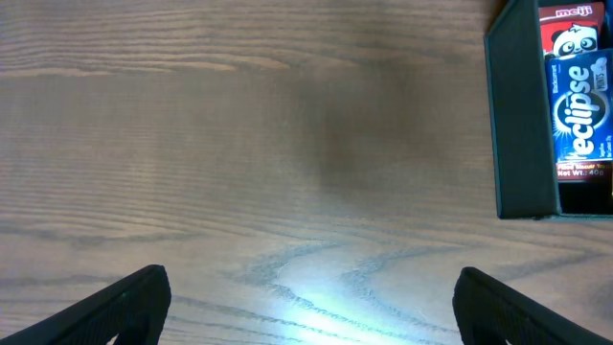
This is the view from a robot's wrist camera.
Operator: How far away from the fingertips is the Eclipse packet @ (579, 73) (metres)? No need to be exact. Digits only.
Robot: 0.25
